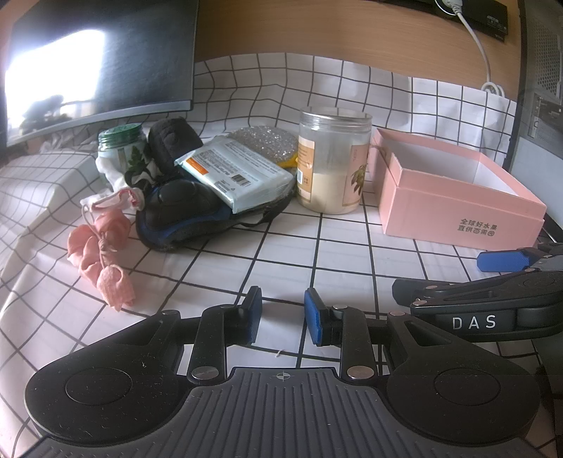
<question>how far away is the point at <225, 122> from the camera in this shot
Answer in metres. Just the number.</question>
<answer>0.417</answer>
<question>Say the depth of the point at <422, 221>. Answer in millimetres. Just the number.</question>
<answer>222</answer>
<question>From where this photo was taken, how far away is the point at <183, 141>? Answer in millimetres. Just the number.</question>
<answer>294</answer>
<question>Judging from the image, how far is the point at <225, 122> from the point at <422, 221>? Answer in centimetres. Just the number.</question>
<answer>35.0</answer>
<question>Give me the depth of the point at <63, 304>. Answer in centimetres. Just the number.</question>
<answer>14.6</answer>
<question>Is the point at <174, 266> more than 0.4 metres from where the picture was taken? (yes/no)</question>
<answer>no</answer>
